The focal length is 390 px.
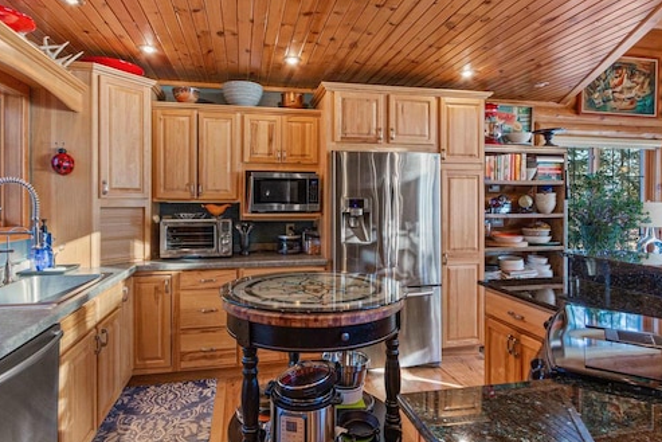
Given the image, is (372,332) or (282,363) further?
(282,363)

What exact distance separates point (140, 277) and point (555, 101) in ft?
14.3

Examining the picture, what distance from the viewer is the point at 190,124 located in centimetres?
319

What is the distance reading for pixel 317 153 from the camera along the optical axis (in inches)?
137

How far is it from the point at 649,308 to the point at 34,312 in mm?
2236

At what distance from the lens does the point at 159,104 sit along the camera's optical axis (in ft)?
10.2

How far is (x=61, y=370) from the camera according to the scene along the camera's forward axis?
1.73 meters

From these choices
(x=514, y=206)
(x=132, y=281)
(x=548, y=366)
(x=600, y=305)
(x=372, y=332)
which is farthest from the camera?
(x=514, y=206)

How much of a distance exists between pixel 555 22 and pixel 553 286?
175cm

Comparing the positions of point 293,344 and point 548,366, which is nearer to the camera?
point 548,366

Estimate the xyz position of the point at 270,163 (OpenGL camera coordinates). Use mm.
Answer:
(-528, 506, -3382)

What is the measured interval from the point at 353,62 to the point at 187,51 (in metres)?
1.29

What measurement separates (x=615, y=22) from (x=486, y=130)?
1.50 metres

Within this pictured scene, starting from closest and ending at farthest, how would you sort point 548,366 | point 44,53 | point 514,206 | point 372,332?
point 548,366 < point 372,332 < point 44,53 < point 514,206

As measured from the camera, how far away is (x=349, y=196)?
10.4ft

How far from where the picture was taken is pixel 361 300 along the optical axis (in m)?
1.78

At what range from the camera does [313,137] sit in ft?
11.3

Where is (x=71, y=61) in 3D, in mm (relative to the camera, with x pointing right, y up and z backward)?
(-1657, 1023, -2432)

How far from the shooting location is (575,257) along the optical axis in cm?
162

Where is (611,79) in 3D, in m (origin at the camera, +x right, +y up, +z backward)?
(3.04, 1.54, -4.26)

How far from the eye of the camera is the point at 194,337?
9.90 ft

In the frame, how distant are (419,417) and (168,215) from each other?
300 cm

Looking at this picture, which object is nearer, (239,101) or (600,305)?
(600,305)
